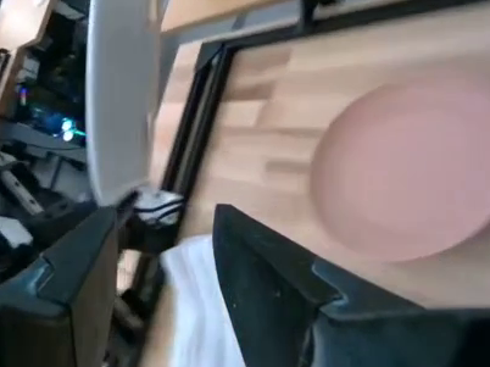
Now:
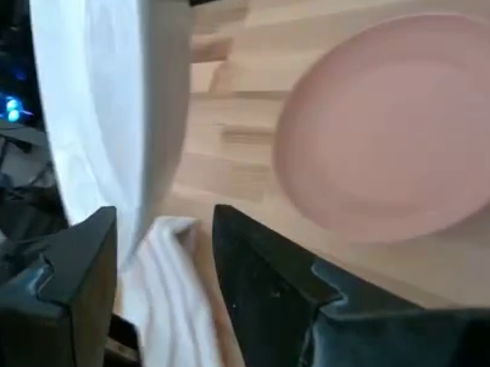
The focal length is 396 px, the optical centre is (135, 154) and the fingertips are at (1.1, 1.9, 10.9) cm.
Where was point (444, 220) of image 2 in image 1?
[449, 240]
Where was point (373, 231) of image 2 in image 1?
[389, 251]
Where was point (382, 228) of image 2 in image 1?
[396, 249]
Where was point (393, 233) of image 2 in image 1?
[405, 253]
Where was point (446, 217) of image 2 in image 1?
[451, 238]
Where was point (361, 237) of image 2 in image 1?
[381, 256]
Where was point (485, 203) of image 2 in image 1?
[483, 224]
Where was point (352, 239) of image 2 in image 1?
[374, 258]
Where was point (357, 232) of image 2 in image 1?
[376, 252]
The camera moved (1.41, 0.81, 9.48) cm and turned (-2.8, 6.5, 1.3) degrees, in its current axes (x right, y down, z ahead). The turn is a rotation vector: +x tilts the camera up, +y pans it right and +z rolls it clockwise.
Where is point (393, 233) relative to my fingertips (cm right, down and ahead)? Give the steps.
Same point in image 1: (405, 253)
Lens distortion: small
Corrected for the turn = (405, 253) rotated by (2.8, -6.5, -1.3) degrees = (343, 222)
Disparity in x = 343 - 393 = -50 px
Pixels from centre = 343 - 135 = 208 px
Depth = (focal length * move right - pixels from centre * move ahead) / disparity = (396 * 1.41 - 208 * 9.48) / (-50) = (558.36 - 1971.84) / (-50) = -1413.48 / (-50) = 28.3 cm
Right of the camera ~ 18.7 cm
Down from the camera ~ 5.7 cm
From the fingertips = (right, down, depth) - fingertips = (18.7, 5.7, 28.3) - (1.1, 1.9, 10.9) = (17.6, 3.8, 17.4) cm
Between the fingers? no
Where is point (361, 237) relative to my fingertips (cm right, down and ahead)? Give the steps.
Same point in image 1: (381, 256)
Lens distortion: small
Corrected for the turn = (381, 256) rotated by (2.8, -6.5, -1.3) degrees = (322, 225)
Disparity in x = 322 - 361 = -39 px
Pixels from centre = 322 - 135 = 187 px
Depth = (focal length * move right - pixels from centre * move ahead) / disparity = (396 * 1.41 - 187 * 9.48) / (-39) = (558.36 - 1772.76) / (-39) = -1214.4 / (-39) = 31.1 cm
Right of the camera ~ 18.0 cm
Down from the camera ~ 6.5 cm
From the fingertips = (right, down, depth) - fingertips = (18.0, 6.5, 31.1) - (1.1, 1.9, 10.9) = (16.9, 4.6, 20.2) cm
Between the fingers? no
